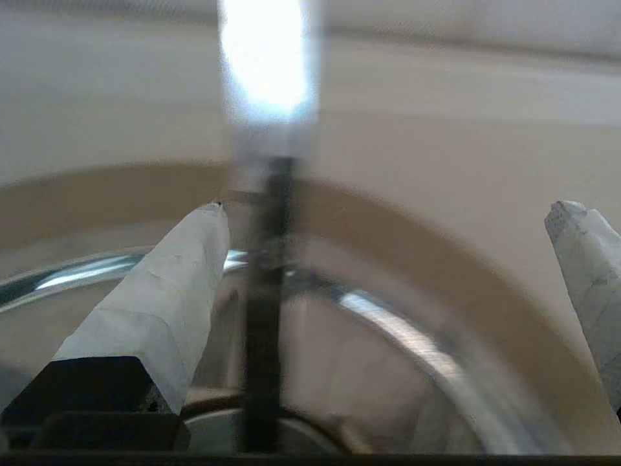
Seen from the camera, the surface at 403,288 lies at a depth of 0.15 m.
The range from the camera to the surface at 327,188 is 0.18 m.
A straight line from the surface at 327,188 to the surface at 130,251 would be 0.08 m long.
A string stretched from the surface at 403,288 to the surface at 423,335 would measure 0.02 m.
